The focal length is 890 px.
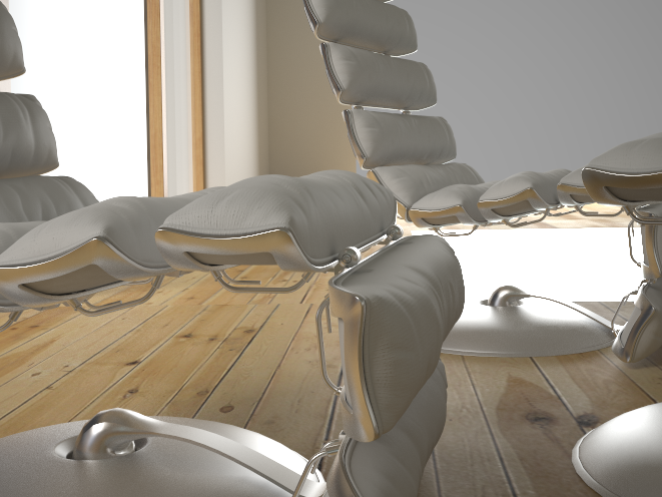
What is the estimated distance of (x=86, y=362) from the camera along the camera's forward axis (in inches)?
73.7

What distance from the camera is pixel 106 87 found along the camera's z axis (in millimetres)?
3589

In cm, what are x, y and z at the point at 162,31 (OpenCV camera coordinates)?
(-85, -109, 441)

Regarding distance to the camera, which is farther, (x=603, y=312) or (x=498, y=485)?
(x=603, y=312)

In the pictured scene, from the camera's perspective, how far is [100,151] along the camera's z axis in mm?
3520

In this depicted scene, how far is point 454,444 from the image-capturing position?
129 cm

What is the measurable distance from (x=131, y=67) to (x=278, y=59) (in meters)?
3.60

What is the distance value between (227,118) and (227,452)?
4.62 meters

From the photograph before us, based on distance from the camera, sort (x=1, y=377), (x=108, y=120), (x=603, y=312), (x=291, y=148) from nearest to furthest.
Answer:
(x=1, y=377), (x=603, y=312), (x=108, y=120), (x=291, y=148)

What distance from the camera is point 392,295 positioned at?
2.58ft

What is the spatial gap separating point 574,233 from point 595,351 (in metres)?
2.76

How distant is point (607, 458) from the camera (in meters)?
1.15

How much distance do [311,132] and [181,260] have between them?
675 cm

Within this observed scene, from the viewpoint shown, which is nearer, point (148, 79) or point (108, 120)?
point (108, 120)

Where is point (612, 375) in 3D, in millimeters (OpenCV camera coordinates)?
(524, 235, 1661)

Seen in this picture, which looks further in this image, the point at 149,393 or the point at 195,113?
the point at 195,113

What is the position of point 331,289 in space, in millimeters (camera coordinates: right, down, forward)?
(0, 35, 780)

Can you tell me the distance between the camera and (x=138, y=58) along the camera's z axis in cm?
406

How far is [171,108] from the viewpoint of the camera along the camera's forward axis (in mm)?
4695

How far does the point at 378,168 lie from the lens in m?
1.91

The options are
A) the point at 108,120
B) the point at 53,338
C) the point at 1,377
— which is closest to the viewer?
the point at 1,377

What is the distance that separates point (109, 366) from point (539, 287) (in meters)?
1.44

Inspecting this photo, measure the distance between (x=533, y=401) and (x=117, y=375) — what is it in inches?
31.1
